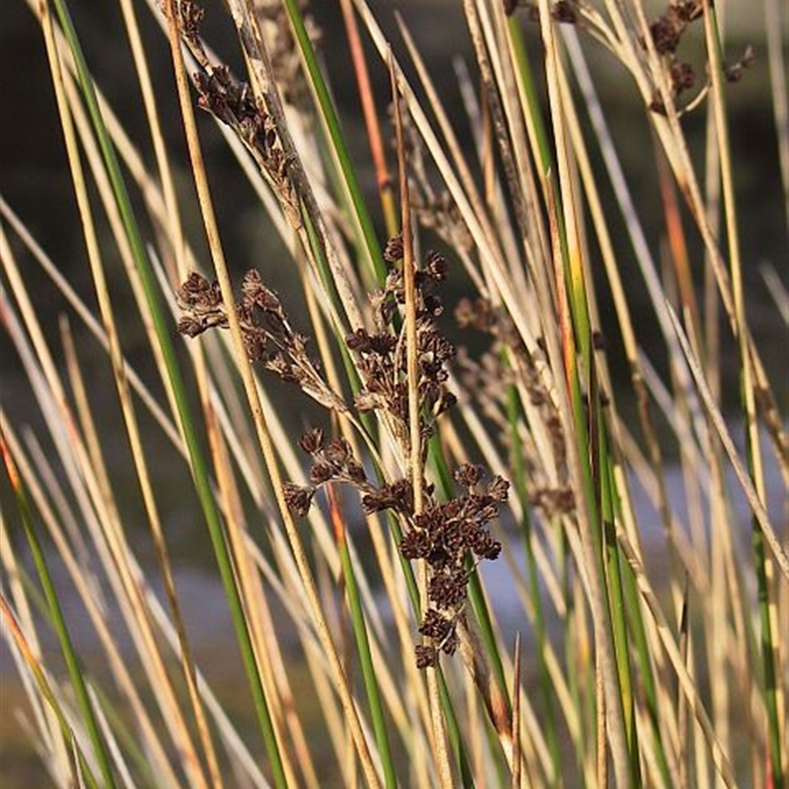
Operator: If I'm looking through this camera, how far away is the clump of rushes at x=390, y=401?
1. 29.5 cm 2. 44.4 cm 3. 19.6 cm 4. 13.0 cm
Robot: 2
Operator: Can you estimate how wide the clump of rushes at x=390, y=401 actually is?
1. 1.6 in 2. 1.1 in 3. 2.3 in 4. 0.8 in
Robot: 1
